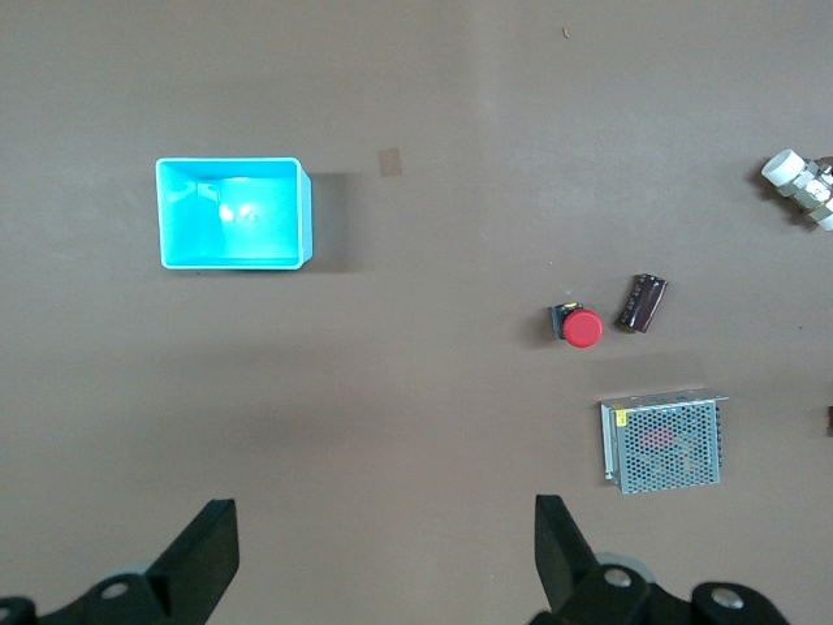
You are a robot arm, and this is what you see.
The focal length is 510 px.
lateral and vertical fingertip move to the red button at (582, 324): 17.0 centimetres to the right and 2.6 centimetres up
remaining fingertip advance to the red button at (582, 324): 33.9 centimetres
